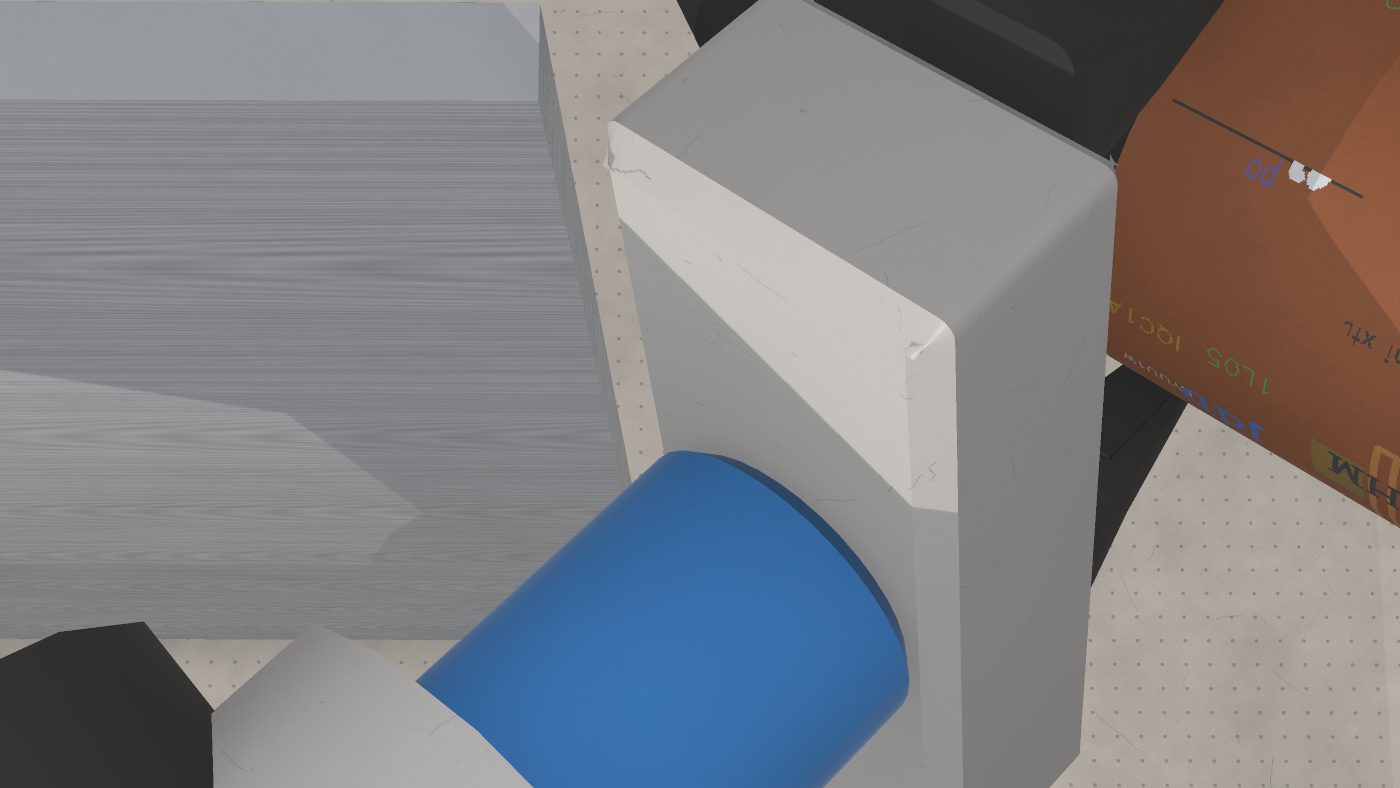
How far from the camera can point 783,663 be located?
0.936ft

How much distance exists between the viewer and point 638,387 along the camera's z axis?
1566mm

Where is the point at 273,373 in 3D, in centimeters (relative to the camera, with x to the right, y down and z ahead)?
(-12.9, -0.6, 66.7)

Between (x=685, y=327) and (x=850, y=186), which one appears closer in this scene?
(x=850, y=186)

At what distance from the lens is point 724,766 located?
0.281 meters

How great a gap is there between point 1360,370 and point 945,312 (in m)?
0.090

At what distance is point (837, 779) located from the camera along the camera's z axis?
1.168ft

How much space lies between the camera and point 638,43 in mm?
1618

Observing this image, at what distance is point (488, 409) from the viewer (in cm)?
72.1

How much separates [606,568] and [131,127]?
195 mm

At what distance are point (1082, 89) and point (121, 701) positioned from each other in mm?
138

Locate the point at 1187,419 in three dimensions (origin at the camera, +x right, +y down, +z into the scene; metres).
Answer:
(0.345, 0.018, 1.561)

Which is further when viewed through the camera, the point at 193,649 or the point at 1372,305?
the point at 193,649

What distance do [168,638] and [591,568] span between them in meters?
1.293

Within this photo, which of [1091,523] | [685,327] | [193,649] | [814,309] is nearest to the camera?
[814,309]

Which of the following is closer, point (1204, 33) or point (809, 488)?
point (809, 488)

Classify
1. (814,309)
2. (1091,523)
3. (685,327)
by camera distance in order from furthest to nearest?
(1091,523), (685,327), (814,309)

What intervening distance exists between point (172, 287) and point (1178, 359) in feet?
1.013

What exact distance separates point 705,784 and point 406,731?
0.042m

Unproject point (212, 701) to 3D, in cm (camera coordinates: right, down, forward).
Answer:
(-33.7, 21.2, 152.2)

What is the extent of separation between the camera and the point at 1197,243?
1.055 feet

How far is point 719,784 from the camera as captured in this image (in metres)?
0.280

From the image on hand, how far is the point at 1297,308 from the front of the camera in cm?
31.4
